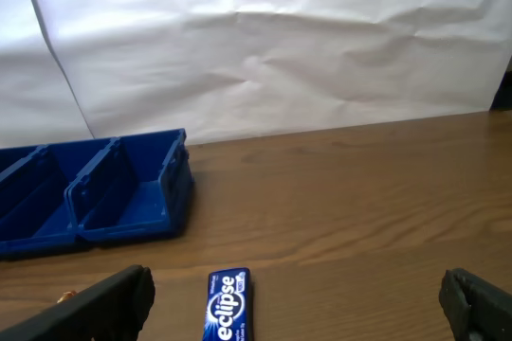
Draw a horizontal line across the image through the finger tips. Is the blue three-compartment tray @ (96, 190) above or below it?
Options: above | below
above
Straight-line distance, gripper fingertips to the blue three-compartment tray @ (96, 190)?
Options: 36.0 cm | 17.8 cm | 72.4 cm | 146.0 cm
36.0 cm
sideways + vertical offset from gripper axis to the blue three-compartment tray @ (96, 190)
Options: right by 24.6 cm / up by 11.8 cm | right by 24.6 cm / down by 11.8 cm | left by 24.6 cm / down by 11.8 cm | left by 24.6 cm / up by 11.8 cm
left by 24.6 cm / down by 11.8 cm
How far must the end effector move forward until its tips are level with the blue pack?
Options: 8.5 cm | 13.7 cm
8.5 cm
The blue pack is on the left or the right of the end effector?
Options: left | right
left
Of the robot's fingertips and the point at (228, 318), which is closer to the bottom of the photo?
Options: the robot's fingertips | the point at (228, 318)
the point at (228, 318)
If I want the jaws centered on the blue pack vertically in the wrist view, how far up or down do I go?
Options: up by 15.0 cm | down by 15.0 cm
down by 15.0 cm
